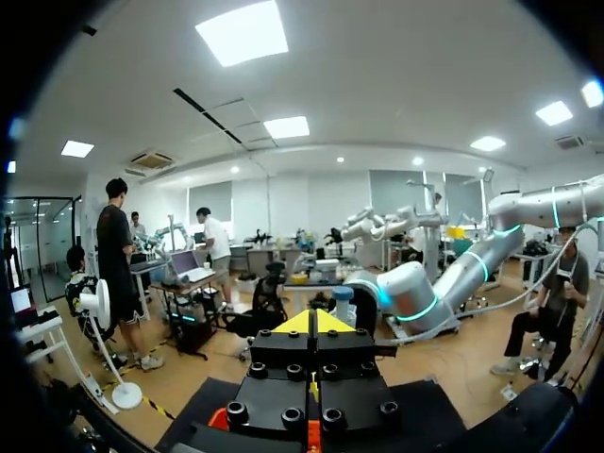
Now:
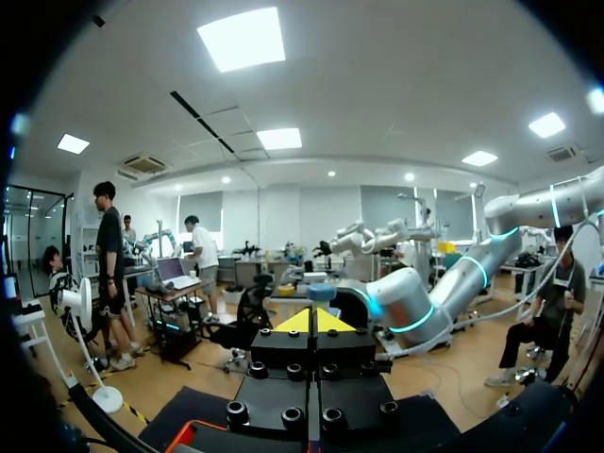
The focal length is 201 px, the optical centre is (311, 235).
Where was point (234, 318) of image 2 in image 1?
[249, 307]
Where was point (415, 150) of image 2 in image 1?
[423, 135]
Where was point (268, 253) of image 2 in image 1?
[279, 240]
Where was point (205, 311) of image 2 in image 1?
[219, 301]
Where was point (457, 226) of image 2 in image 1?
[467, 210]
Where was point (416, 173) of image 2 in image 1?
[425, 157]
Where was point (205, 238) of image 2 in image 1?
[216, 228]
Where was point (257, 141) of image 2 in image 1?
[264, 130]
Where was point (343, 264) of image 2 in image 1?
[354, 250]
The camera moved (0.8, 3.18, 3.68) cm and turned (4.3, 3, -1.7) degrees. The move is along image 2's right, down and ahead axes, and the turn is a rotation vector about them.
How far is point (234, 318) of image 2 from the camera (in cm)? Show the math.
In image 1: (249, 307)
Lens distortion: too large to triangulate
Estimated depth ≈ 254.2 cm
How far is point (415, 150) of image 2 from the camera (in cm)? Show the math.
In image 1: (423, 135)
Lens distortion: too large to triangulate
Estimated depth ≈ 290.6 cm
